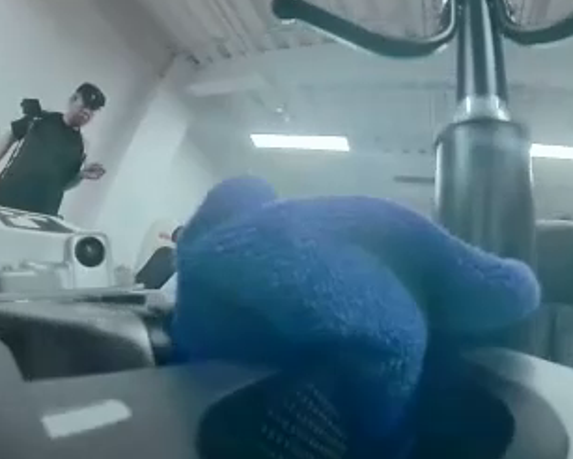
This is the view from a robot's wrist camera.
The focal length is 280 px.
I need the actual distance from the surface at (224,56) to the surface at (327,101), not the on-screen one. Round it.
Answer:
1.3m.
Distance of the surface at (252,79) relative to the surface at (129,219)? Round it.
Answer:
1.9m.
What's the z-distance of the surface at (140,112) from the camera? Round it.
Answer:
2.9m.
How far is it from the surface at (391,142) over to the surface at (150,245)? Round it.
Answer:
3.2m.
